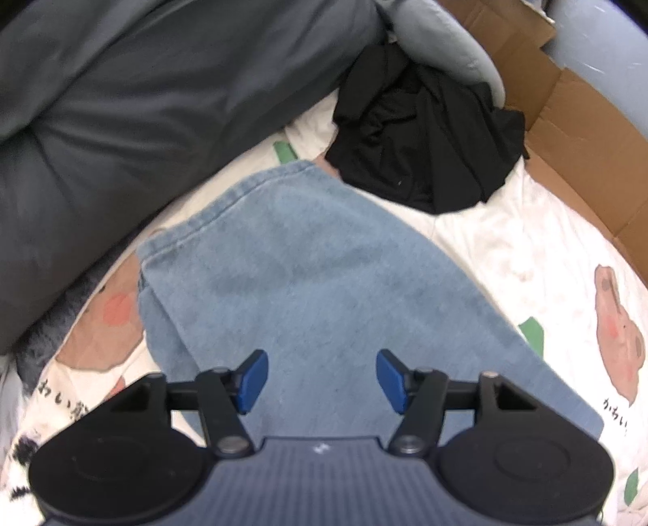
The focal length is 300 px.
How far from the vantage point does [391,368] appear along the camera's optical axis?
4.44 inches

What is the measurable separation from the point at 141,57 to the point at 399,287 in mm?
305

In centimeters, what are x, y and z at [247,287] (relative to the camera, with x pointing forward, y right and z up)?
(22.6, -5.8, -0.7)

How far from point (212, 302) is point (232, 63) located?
0.23 m

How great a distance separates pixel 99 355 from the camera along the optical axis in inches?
8.80

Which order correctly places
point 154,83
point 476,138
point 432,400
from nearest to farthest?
point 432,400
point 154,83
point 476,138

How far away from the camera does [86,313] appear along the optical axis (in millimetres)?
239

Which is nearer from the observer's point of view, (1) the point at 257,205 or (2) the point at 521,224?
(1) the point at 257,205

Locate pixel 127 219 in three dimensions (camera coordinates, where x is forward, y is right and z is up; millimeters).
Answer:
(259, -203, 61)

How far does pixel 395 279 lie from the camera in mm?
236

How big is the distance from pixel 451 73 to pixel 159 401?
436mm

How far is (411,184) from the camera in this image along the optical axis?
0.31m

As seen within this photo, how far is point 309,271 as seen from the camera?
9.27 inches

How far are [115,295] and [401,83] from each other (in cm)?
41.4

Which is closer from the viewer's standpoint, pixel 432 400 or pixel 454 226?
pixel 432 400

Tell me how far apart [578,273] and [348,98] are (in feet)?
1.32

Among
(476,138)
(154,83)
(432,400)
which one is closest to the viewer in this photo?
(432,400)

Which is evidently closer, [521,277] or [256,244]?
[256,244]

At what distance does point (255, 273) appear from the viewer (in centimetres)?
22.9

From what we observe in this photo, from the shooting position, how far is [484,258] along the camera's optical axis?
0.994ft

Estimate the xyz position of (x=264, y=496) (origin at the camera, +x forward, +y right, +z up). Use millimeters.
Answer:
(42, -10, -39)

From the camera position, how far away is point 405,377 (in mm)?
101

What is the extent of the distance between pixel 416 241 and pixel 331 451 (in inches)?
8.31
